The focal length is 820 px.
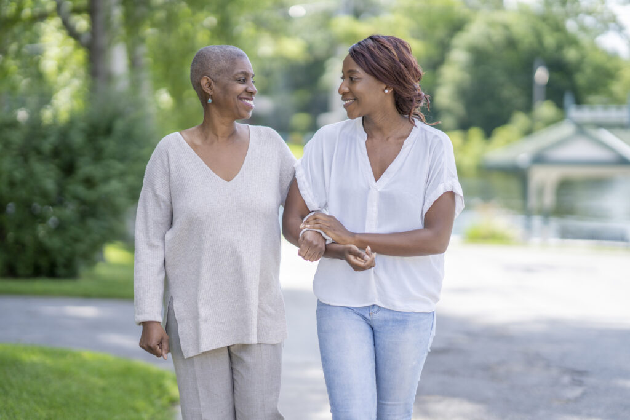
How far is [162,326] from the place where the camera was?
3191mm

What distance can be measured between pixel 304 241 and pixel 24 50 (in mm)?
12494

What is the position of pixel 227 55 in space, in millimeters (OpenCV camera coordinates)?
(-328, -583, 3096)

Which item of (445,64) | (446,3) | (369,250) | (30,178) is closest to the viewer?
(369,250)

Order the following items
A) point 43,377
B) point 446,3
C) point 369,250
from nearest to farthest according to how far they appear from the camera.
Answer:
point 369,250
point 43,377
point 446,3

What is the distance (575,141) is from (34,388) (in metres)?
25.7

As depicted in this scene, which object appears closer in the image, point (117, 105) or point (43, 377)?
point (43, 377)

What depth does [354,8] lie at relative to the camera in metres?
53.5

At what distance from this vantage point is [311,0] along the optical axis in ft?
158

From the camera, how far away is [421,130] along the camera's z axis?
308 cm

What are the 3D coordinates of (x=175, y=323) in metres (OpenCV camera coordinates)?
(-0.53, 0.43, 3.10)

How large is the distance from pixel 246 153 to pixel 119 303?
7.63m

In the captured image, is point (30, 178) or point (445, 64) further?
point (445, 64)

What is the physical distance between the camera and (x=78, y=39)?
1433cm

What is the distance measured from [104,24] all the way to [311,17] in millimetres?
49634

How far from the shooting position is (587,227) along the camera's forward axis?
2673 cm

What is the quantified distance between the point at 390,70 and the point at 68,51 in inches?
664

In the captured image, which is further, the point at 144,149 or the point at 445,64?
the point at 445,64

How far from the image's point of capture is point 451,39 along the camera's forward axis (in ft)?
193

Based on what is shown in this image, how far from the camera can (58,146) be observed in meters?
11.5

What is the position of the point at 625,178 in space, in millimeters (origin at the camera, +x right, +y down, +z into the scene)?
(11910, -1204, 31484)

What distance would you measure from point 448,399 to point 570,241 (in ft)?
70.8

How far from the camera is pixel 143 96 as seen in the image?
12.3 meters
